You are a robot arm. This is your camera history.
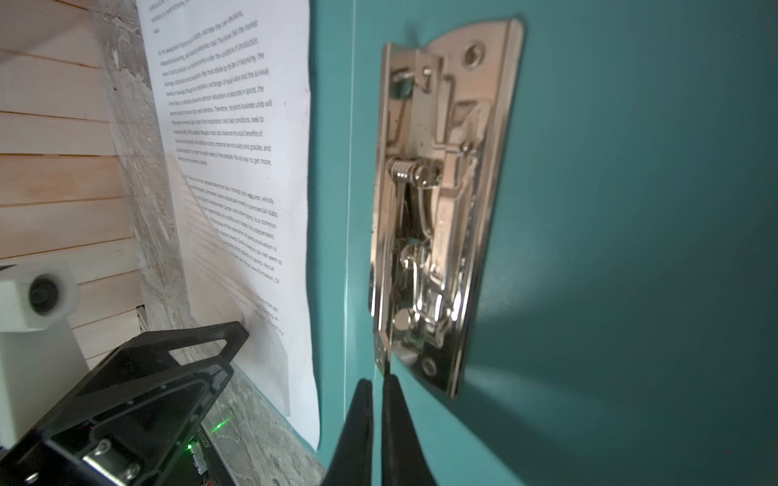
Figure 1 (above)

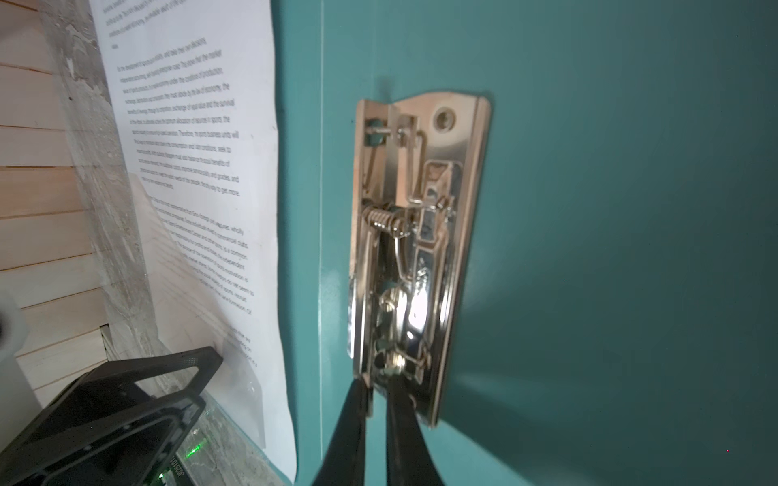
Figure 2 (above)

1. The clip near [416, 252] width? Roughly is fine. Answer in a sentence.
Edge to edge, the clip near [416, 252] spans 0.04 m.
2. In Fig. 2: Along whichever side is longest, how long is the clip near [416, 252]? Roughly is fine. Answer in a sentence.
Lengthwise, the clip near [416, 252] comes in at around 0.09 m.
